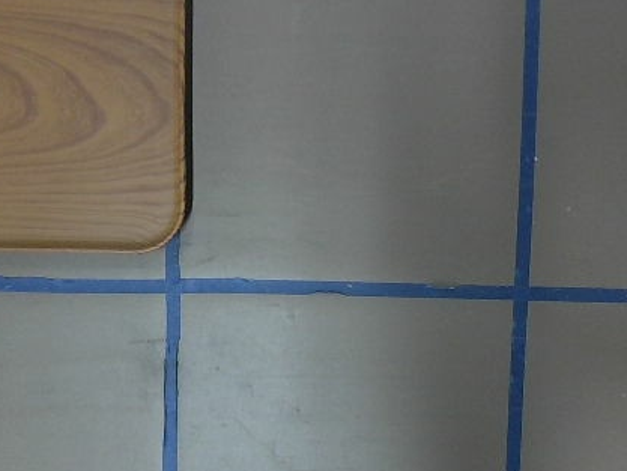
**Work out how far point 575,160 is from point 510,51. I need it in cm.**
~8.6 centimeters

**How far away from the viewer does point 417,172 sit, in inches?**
~18.8 inches

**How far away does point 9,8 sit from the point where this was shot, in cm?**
~48.1 centimeters

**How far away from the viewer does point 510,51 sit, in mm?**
~474 millimeters

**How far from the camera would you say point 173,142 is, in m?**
~0.479 meters

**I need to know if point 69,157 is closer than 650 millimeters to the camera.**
yes

